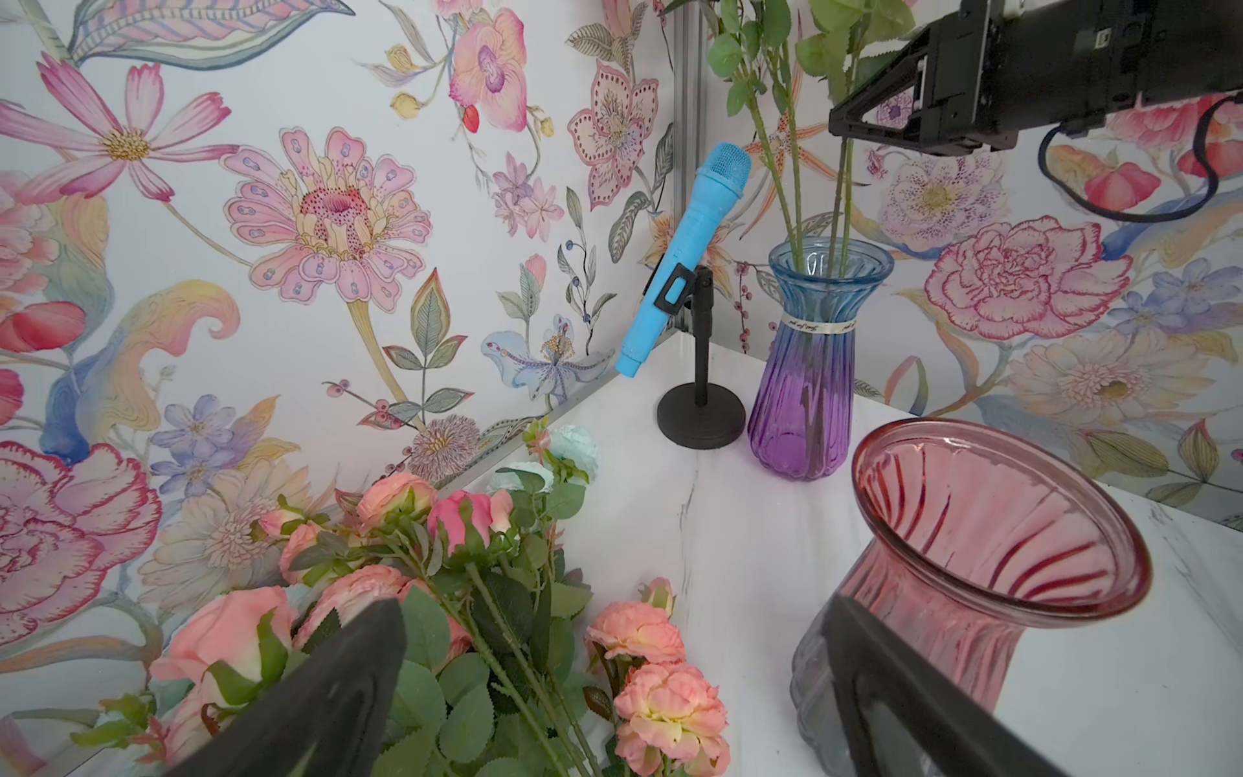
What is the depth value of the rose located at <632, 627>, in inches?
11.8 inches
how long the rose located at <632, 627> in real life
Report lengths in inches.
2.5 inches
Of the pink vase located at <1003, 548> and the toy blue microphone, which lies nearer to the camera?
the pink vase
